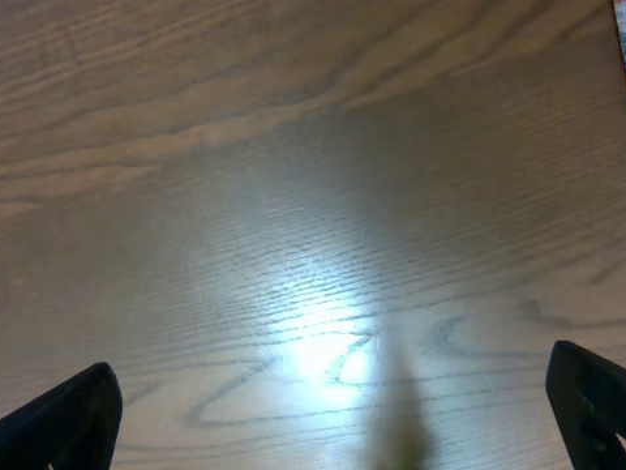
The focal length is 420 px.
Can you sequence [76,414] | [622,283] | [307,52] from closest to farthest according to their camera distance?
[76,414] < [307,52] < [622,283]

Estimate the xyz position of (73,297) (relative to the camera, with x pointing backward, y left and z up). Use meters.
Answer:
(-0.362, 0.203, -0.053)

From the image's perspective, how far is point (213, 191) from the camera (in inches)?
12.63

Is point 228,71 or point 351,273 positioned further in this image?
point 351,273

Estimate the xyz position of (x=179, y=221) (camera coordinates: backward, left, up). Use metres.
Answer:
(-0.331, 0.104, 0.011)

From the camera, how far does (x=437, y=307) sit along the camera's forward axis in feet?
1.101

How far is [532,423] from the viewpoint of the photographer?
36.3cm

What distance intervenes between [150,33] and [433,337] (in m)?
0.310

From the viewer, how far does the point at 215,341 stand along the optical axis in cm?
36.3

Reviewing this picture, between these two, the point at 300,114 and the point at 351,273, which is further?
the point at 351,273

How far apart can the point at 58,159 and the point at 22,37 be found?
8.6 cm

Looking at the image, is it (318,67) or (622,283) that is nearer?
(318,67)

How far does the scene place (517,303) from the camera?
0.328m

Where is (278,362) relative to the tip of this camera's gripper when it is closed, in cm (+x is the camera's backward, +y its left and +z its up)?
(-27.0, 3.1, -7.5)

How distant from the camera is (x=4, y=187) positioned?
13.17 inches

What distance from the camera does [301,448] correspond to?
1.290 ft

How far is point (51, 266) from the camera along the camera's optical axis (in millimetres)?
354

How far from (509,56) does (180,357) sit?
346 mm

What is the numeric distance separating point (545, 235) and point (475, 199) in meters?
0.061

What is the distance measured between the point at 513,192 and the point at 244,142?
19.7cm

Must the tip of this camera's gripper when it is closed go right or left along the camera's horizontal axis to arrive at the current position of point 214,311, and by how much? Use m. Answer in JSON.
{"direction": "left", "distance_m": 0.083}

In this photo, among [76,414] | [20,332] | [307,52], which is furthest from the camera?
[20,332]

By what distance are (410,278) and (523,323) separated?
0.099 m

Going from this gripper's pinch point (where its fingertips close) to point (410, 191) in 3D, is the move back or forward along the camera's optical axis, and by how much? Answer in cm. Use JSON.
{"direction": "forward", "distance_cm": 21.3}

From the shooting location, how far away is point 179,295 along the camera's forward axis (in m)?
0.352

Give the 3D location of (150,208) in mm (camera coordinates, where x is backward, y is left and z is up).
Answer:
(-330, 125, 21)

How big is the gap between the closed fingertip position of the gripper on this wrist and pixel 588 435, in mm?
54
